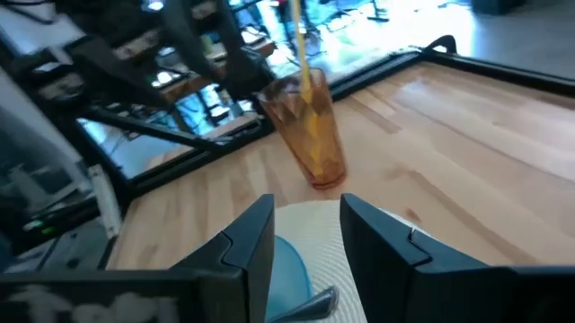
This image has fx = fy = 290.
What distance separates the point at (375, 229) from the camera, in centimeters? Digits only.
7.6
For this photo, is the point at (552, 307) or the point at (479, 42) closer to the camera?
point at (552, 307)
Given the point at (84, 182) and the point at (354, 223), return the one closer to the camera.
point at (354, 223)
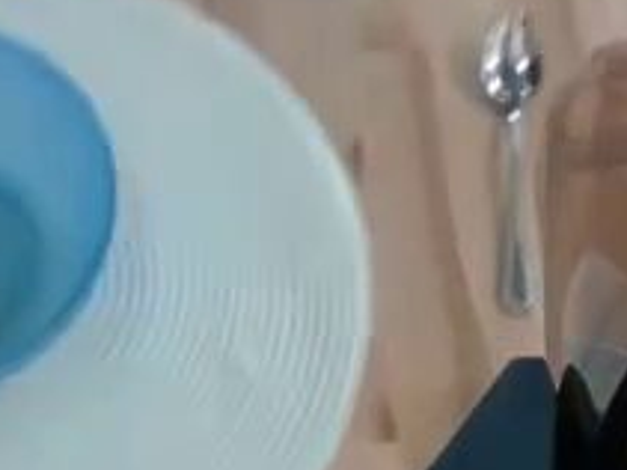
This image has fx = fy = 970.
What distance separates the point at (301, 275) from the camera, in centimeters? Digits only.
49.3
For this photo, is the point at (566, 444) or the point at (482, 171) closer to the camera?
point at (566, 444)
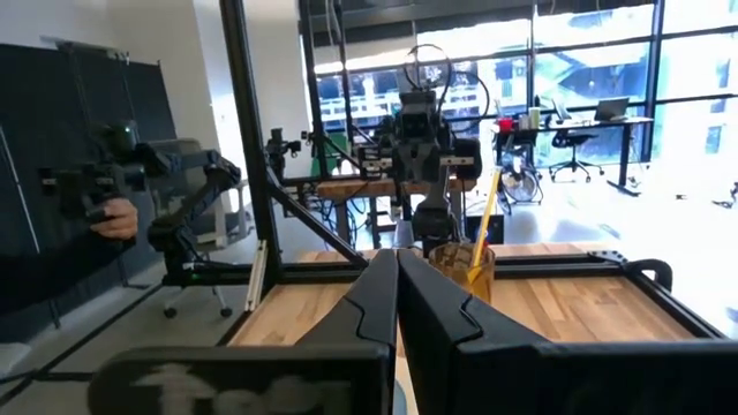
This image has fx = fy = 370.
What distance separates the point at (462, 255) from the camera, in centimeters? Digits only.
54.3
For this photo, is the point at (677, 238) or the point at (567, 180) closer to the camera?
point at (677, 238)
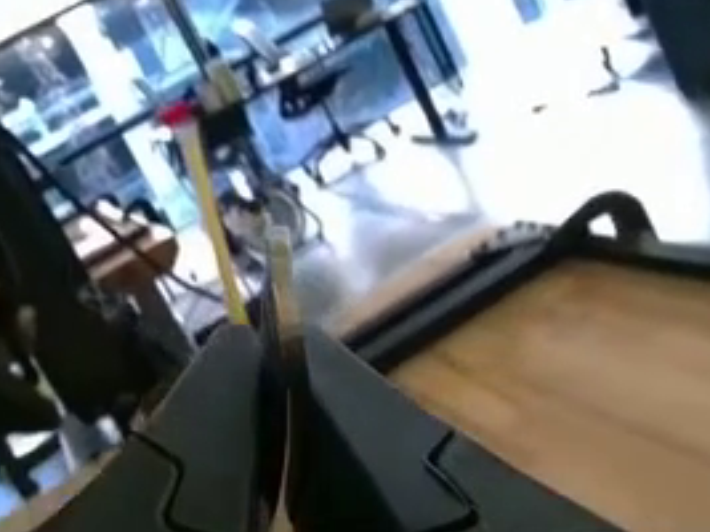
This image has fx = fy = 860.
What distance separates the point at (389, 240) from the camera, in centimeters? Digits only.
382.3
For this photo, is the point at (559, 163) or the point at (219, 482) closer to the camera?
point at (219, 482)
